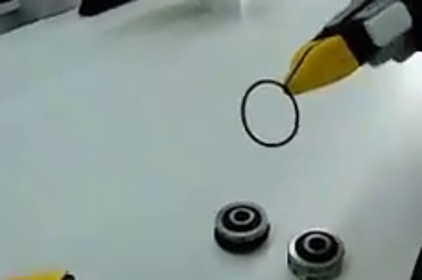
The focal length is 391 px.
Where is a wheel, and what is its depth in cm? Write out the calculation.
Pixel: (242, 227)
Edge pixels: (215, 228), (270, 228)
Size in the image = 270 - 215 = 55 px
True size ≈ 4.3 cm
Depth = focal length * true size / size in the image = 391 * 4.3 / 55 = 30.6 cm
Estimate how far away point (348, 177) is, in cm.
36.5
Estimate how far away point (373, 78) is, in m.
0.571
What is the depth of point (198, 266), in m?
0.277
